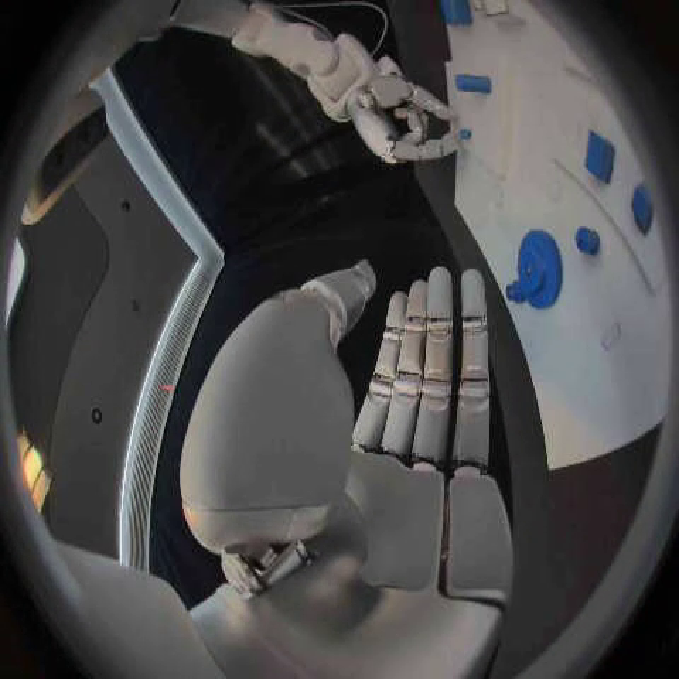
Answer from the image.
> Which of the two, the point at (191, 328) or the point at (500, 200), is further from the camera?
the point at (191, 328)
> Can you tell if the point at (177, 351) is closer to the camera than the point at (502, 222)? True or false?
false
> What is the distance between the camera and the point at (504, 266) in feet?
roughly 0.6 ft
> Camera-to-point at (225, 258) range in feet?
roughly 5.2 ft
